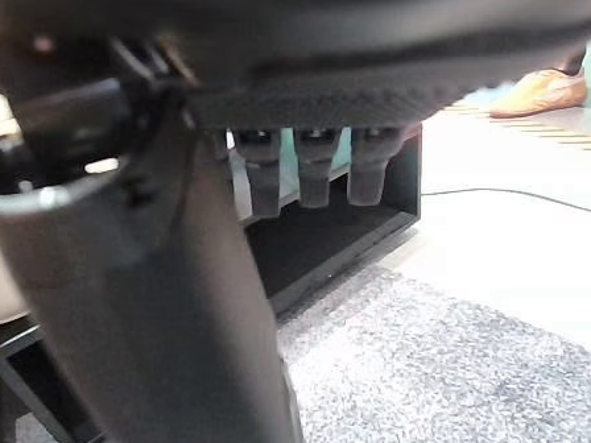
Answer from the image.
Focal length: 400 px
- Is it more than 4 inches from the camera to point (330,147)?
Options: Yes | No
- Yes
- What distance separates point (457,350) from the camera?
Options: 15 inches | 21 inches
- 21 inches
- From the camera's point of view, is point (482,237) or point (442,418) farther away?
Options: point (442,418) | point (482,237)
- point (482,237)
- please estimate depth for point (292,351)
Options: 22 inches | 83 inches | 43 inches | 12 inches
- 22 inches
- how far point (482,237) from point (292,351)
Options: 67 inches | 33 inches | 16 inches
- 16 inches
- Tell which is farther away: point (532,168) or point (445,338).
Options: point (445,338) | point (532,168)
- point (532,168)
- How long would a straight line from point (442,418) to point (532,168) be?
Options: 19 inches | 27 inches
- 27 inches
